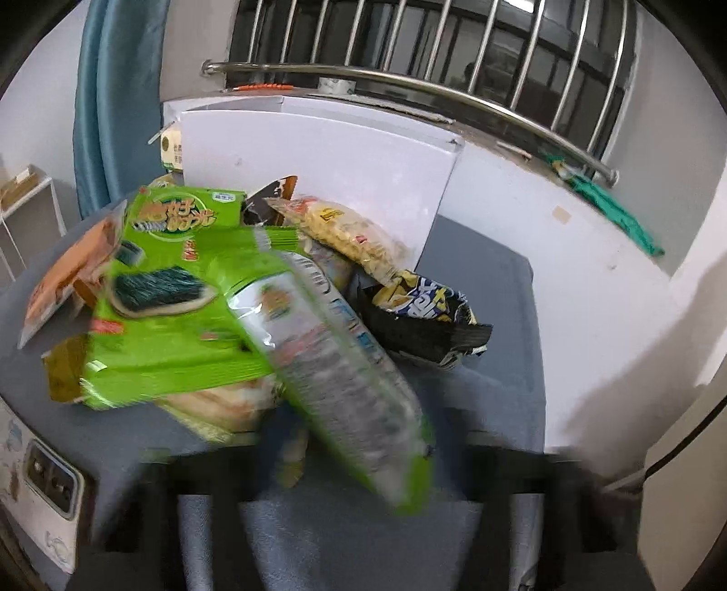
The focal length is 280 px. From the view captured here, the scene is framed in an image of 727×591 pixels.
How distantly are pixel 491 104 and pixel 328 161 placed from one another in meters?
0.667

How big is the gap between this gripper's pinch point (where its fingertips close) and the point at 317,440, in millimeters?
42

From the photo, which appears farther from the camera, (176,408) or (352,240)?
(352,240)

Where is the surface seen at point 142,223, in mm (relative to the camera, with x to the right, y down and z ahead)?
(-113, -47, 108)

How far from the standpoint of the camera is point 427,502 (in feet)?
0.418

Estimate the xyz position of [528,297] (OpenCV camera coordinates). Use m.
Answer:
(0.199, -0.020, 0.284)

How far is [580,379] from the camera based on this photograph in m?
0.476

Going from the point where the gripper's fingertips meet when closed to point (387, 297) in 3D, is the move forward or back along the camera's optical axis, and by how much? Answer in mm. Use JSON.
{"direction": "forward", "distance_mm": 36}

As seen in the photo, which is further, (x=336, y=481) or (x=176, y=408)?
(x=336, y=481)

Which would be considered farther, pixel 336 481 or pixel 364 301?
pixel 364 301

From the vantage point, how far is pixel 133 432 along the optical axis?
0.376 ft

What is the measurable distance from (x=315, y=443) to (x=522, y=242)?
401 millimetres

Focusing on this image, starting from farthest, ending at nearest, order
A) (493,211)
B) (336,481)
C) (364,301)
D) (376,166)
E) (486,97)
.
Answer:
1. (486,97)
2. (493,211)
3. (376,166)
4. (364,301)
5. (336,481)

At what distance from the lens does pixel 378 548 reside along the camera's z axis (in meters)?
0.106

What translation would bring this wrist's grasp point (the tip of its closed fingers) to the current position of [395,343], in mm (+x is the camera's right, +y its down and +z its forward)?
(20, -20, 29)

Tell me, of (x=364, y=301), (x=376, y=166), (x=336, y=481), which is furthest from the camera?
(x=376, y=166)

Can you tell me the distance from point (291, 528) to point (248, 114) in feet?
1.003

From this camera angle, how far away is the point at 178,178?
0.330 meters

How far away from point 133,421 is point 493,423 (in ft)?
0.772

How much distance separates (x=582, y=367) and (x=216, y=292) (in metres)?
0.660

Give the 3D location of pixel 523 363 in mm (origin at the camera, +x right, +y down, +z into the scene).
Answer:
(144, 42, 211)

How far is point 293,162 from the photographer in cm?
21.7

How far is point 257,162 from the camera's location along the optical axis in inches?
8.84

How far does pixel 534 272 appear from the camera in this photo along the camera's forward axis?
0.388 meters

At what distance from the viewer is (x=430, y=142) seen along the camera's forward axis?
1.085 feet

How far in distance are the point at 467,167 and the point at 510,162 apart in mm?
65

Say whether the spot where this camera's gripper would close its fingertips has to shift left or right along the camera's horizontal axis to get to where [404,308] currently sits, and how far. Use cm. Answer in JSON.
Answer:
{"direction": "right", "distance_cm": 2.5}
